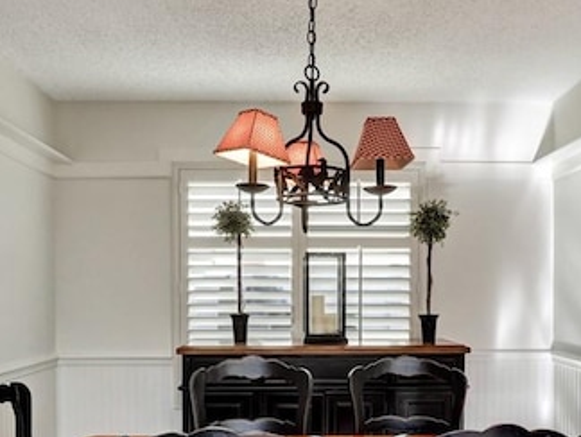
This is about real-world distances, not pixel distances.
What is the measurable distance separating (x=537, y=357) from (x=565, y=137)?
144 centimetres

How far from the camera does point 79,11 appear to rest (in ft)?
9.68

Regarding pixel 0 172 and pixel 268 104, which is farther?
pixel 268 104

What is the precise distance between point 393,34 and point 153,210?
6.45ft

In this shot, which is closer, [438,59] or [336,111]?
[438,59]

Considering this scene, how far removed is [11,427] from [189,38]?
7.32 feet

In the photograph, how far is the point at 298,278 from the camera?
13.4 feet

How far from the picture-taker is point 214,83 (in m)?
3.90

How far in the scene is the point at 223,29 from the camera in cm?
313

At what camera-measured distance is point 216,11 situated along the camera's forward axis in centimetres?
294

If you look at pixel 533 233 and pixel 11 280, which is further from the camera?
pixel 533 233

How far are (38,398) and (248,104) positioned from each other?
232 cm

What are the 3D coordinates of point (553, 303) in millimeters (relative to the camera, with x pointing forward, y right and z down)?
(4104, 1773, 579)

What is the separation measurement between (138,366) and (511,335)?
2528 mm

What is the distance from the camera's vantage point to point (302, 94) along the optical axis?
13.4 ft

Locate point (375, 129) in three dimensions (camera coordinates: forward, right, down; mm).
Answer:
(2220, 299, -301)

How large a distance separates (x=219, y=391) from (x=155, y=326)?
1022 mm

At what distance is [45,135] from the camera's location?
4.11 metres

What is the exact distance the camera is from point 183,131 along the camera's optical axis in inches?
168

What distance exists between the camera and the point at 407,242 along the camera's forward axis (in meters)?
4.14

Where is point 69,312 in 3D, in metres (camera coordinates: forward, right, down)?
(4.16, -1.49, 0.64)
